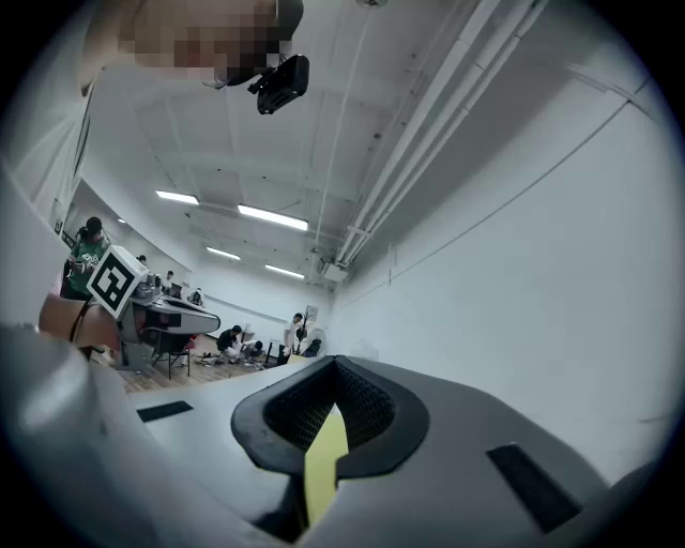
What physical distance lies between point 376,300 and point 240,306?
16.173 ft

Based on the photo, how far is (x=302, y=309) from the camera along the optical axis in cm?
564.8

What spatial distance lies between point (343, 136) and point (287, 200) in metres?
1.66

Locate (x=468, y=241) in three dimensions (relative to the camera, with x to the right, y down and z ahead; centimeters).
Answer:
(92.0, -23.4, 98.7)

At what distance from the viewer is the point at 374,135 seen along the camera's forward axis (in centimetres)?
181.6

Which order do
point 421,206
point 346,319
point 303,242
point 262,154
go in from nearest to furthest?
point 421,206
point 262,154
point 346,319
point 303,242

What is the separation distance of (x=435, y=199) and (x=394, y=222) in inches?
38.90

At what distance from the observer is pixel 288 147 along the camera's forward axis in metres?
2.08

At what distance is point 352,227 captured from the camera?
2140 mm

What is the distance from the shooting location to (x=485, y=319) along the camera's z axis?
716 millimetres

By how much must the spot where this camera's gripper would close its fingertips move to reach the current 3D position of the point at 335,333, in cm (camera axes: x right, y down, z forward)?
(-14.5, 156.1, 411.0)

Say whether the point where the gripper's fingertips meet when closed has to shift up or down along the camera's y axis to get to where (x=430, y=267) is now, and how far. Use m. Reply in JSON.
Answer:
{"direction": "up", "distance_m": 0.113}

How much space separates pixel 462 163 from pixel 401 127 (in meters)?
0.81

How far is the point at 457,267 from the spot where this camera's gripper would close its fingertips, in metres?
1.28

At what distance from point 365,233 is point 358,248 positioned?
1.730ft

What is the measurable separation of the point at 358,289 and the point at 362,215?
1.80 m

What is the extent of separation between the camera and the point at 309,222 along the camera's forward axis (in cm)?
350.4

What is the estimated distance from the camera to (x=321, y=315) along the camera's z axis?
578.8cm

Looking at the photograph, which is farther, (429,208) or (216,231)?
(216,231)

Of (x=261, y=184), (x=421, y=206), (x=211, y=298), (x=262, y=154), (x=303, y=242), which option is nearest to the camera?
(x=421, y=206)

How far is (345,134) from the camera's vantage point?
73.49 inches

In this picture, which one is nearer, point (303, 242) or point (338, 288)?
point (303, 242)

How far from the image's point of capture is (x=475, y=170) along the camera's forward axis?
39.51 inches

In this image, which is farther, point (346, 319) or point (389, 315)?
point (346, 319)

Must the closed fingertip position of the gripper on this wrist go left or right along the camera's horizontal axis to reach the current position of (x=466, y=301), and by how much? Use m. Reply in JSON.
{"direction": "right", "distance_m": 0.816}

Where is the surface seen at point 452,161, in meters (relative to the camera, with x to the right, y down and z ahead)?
(1.191, -1.209, 1.328)

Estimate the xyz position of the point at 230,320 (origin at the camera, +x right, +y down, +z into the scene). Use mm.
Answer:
(-3844, 1634, 4890)
